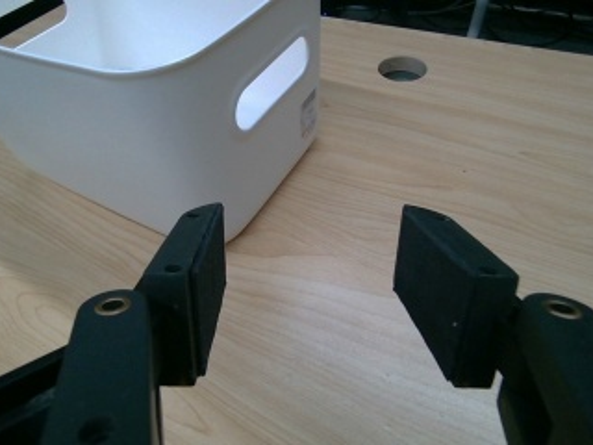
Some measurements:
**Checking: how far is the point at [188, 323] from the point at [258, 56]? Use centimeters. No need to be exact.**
18 centimeters

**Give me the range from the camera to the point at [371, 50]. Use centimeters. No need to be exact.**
45 centimeters

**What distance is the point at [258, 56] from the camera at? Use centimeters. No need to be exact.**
22 centimeters

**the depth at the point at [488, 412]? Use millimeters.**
214 millimeters

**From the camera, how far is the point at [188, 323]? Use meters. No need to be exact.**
0.07 meters

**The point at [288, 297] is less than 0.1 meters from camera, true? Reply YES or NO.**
NO

